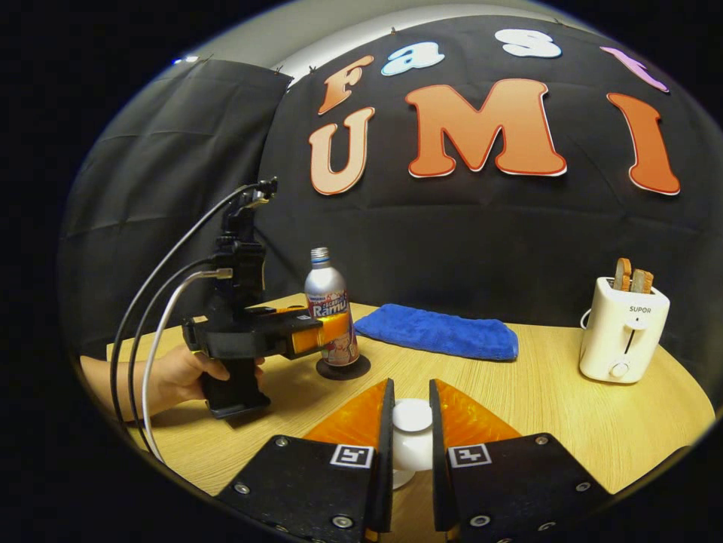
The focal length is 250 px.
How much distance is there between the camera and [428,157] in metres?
0.48

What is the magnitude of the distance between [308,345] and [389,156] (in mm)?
540

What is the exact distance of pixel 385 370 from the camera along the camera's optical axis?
0.34m

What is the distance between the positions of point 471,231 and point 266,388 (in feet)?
1.65

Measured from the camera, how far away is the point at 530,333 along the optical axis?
39.0cm

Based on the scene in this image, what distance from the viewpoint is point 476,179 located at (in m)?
0.43

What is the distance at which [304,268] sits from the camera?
32.93 inches

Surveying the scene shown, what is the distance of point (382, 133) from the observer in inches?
21.99

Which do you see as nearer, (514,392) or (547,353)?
(514,392)

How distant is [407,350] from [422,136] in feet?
1.78

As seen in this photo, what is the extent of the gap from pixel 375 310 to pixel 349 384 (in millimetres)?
293

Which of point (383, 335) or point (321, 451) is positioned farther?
point (383, 335)

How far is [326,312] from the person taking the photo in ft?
0.95

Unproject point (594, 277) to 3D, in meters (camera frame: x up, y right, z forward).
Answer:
(-0.009, 0.446, 0.302)

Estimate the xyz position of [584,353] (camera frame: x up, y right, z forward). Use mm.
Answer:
(-141, 321, 220)

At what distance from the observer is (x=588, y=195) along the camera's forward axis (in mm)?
273

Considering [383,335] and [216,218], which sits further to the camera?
[216,218]

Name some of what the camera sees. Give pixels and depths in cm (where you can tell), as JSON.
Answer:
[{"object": "blue cloth", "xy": [437, 332], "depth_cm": 42.1}, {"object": "wooden tabletop", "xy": [542, 407], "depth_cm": 18.3}, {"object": "white toaster", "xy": [620, 339]}, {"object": "bottle", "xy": [330, 305], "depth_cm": 28.9}, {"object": "dark coaster", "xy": [345, 372], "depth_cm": 33.9}]
